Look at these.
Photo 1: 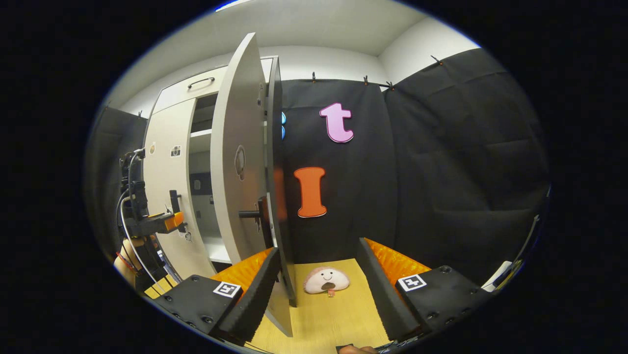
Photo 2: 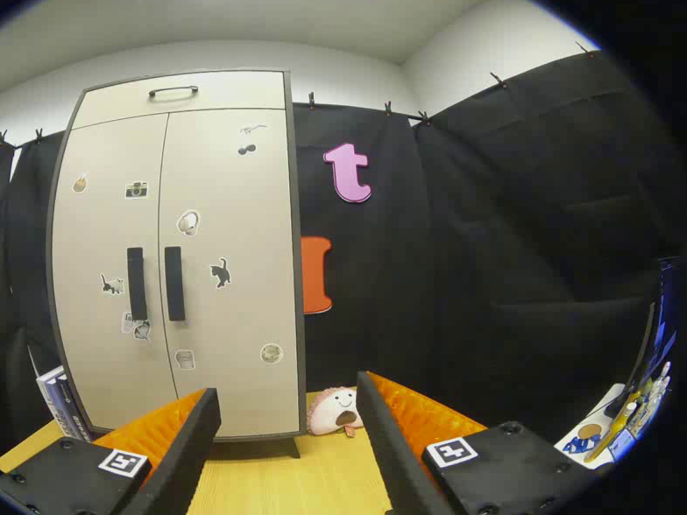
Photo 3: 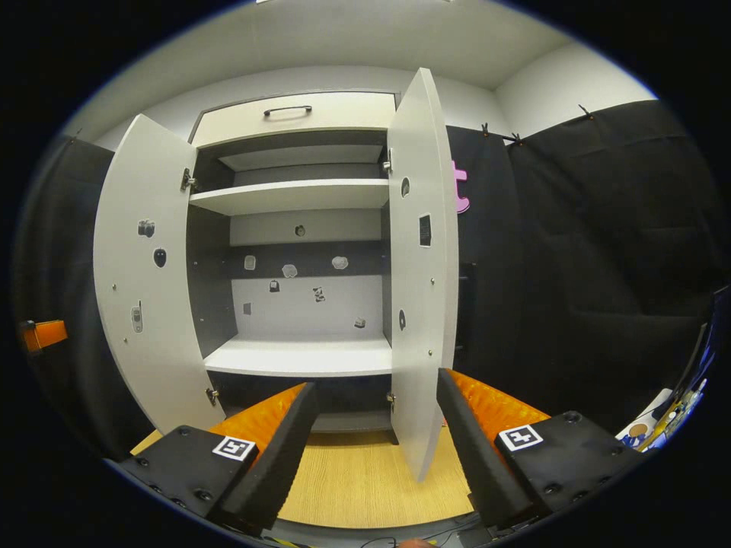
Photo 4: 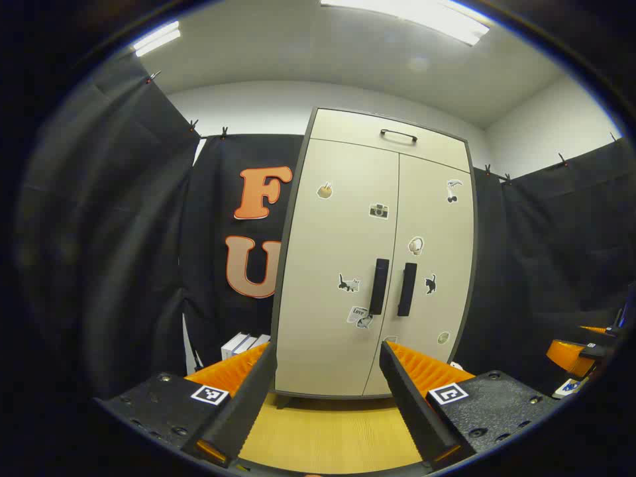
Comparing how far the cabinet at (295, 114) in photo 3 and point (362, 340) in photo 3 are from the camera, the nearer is the cabinet at (295, 114) in photo 3.
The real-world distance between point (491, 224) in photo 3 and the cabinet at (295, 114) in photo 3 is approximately 0.405 m.
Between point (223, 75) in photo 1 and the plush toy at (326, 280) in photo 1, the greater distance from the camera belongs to the plush toy at (326, 280) in photo 1.
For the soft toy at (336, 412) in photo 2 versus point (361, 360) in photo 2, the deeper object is point (361, 360) in photo 2.
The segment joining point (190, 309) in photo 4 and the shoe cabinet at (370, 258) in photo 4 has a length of 0.981 m.
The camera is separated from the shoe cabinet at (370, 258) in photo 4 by 0.488 m.
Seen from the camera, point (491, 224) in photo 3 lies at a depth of 0.428 m.
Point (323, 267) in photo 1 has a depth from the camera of 0.281 m.
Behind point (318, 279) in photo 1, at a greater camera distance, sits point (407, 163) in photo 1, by 0.118 m.
